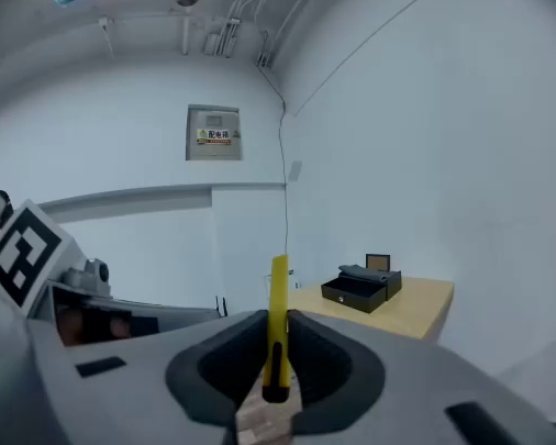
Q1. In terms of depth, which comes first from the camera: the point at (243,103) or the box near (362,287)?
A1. That would be the box near (362,287).

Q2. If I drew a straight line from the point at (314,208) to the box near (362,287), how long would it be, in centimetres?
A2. About 79.2 centimetres.

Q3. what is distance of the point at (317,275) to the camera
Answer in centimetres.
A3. It's 134.4 centimetres away.

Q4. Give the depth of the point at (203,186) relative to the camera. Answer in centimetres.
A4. 122.4 centimetres from the camera.

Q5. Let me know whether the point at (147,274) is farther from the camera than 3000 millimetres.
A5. No

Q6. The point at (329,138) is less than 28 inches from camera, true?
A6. No

